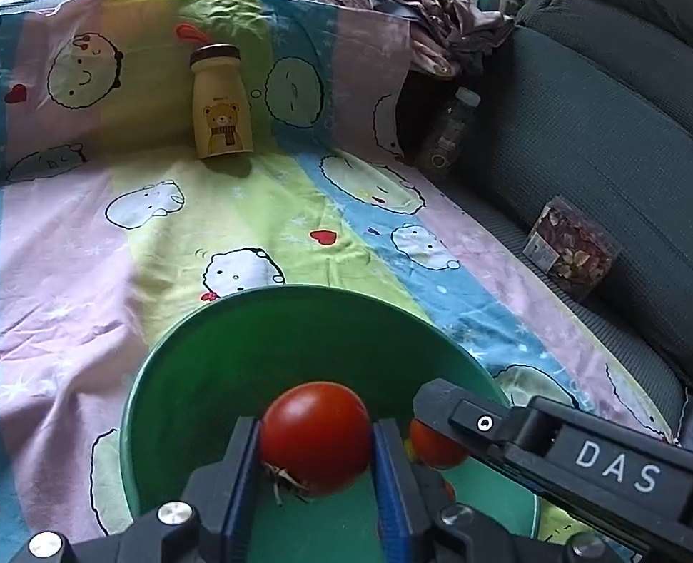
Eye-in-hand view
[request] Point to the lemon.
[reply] Lemon not found
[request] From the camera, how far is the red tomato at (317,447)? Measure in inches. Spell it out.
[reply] Four inches
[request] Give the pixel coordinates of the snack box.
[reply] (569,250)
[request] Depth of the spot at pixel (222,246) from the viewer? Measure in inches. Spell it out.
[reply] Fifteen inches
